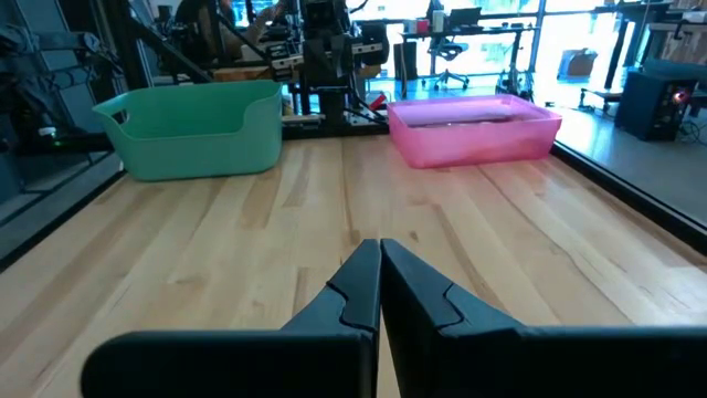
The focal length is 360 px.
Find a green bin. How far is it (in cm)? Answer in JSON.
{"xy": [202, 123], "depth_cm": 68.5}
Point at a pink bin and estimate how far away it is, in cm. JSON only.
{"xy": [462, 131], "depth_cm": 54.3}
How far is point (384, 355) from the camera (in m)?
0.267
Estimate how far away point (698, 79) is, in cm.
261.6
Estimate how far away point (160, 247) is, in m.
0.409
